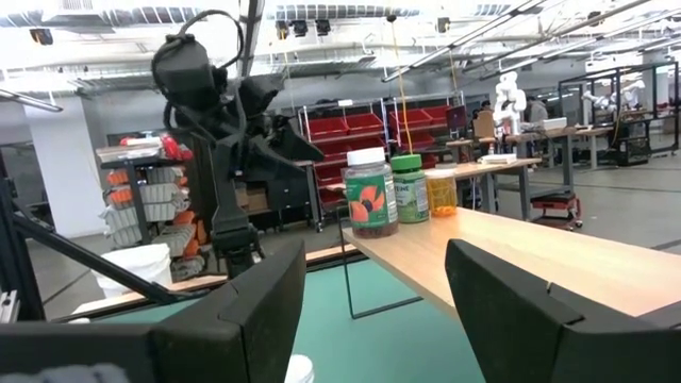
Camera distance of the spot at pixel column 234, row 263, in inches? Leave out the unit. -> 27.5
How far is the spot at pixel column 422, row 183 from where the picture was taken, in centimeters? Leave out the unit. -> 49.0
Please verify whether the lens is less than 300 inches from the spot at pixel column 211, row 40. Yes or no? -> yes
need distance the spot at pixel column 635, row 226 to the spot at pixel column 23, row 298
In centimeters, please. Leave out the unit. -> 403.6
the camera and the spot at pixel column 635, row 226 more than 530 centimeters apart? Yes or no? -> no
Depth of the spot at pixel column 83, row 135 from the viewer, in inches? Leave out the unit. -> 193.7
